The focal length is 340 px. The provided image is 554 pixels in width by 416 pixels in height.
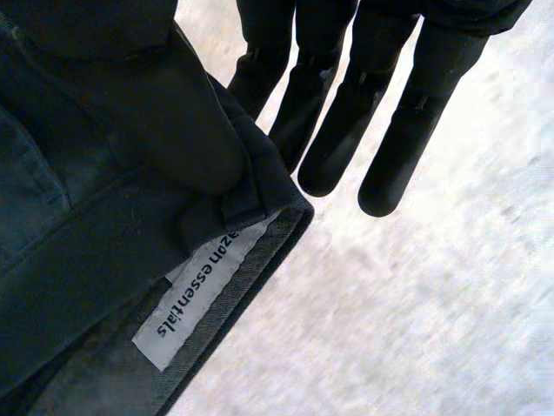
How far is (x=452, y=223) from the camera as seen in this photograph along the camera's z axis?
72.2 centimetres

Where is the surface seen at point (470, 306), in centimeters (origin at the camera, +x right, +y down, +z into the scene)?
(38.8, 19.8, 68.5)

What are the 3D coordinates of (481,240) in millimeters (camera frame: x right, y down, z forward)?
(423, 68, 708)

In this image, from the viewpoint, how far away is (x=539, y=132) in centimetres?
74.1

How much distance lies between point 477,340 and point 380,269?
0.226 m

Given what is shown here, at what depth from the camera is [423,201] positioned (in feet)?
2.420

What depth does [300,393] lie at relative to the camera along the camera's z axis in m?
0.682

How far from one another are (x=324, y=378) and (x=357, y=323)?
12.6 cm

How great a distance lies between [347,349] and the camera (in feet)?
2.268

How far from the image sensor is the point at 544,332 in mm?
662

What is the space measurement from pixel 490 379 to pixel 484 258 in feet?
0.754

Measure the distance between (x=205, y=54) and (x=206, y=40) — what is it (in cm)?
4.1

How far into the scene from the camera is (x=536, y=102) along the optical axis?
2.476 feet

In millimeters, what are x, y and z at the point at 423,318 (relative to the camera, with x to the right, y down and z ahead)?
(295, 221, 689)

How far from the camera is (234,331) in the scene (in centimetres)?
72.0

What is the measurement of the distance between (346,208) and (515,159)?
0.376 meters

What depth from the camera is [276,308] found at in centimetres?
72.1

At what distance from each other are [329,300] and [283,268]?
0.378 feet
